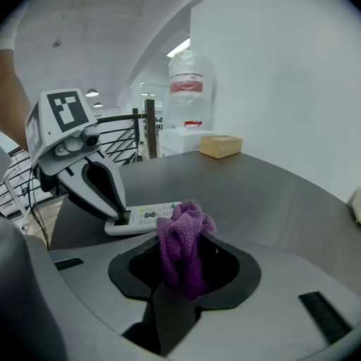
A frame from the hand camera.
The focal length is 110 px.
Query: How much farther from the viewer is the spot at pixel (261, 166) than the purple cloth at (184, 218)?
Options: 29.5cm | 19.6cm
Result: 29.5cm
Query: In this picture, how far from the camera is the spot at pixel (170, 123)?
Options: 114.9cm | 62.9cm
Result: 62.9cm
Query: For this image, is the camera closer to the spot at pixel (93, 142) or not, when compared with the spot at pixel (201, 155)?
Options: No | Yes
Result: Yes
Query: Tell me which of the spot at pixel (93, 163) and the spot at pixel (164, 241) is more distant from the lens.
Options: the spot at pixel (93, 163) | the spot at pixel (164, 241)
Result: the spot at pixel (93, 163)
Query: I'm wondering how far the spot at pixel (164, 241) is from the spot at pixel (261, 166).
Options: 49.7cm | 106.4cm | 487.0cm | 227.7cm
Result: 49.7cm
Query: Between the spot at pixel (272, 183) and the purple cloth at (184, 218), how far is it?
Options: 20.1cm | 34.4cm
Result: 34.4cm
Query: Camera-to-spot at pixel (272, 183) range?
Options: 19.9cm | 39.2cm | 27.9cm
Result: 27.9cm
